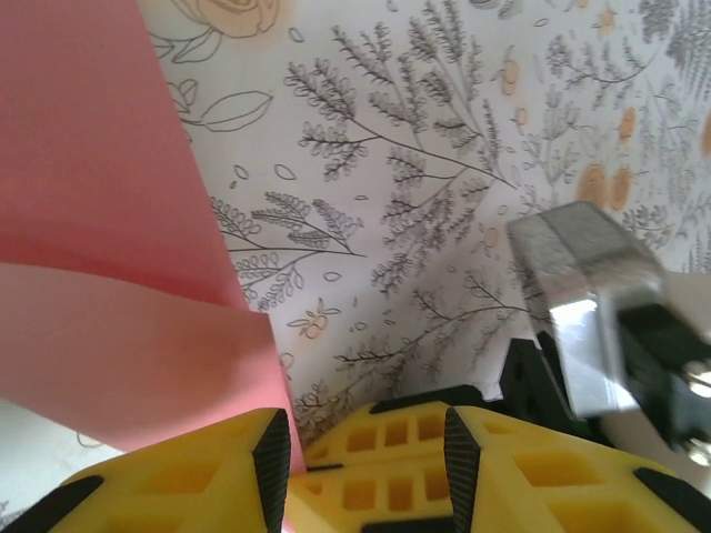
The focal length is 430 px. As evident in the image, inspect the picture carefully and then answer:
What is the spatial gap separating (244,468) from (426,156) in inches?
4.88

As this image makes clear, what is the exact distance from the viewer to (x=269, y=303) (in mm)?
129

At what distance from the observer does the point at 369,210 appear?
146 millimetres

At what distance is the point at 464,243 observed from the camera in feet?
0.60

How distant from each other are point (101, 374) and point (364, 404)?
0.09 metres

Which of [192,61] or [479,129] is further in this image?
[479,129]

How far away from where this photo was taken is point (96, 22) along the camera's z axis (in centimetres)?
8.9

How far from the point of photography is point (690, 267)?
1.356 feet

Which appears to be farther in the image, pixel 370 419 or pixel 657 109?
pixel 657 109

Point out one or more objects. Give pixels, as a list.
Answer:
- plane [100, 278]

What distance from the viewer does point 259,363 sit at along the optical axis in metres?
0.12

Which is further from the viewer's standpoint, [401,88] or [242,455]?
[401,88]

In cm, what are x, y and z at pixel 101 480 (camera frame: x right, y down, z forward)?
(-3.7, 3.1, 6.2)

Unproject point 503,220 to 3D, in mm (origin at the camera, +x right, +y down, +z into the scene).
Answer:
(66, -21, 197)

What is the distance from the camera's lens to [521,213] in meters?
0.21

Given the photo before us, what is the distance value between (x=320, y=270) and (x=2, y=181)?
81mm

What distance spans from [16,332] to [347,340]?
0.09m

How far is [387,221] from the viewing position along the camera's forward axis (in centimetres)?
15.2
